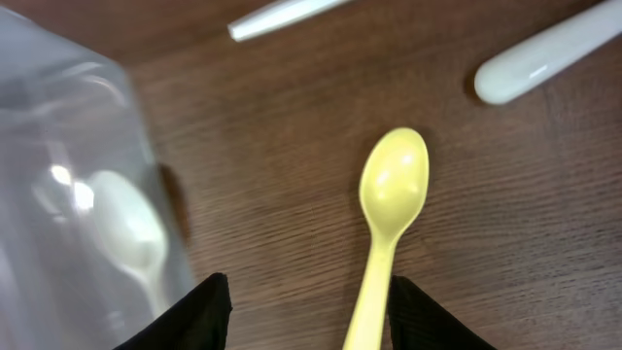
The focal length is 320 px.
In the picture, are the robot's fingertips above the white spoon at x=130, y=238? no
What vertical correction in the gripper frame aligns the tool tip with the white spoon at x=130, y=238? down: 4.0 cm
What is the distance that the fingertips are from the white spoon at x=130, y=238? 13.7 cm
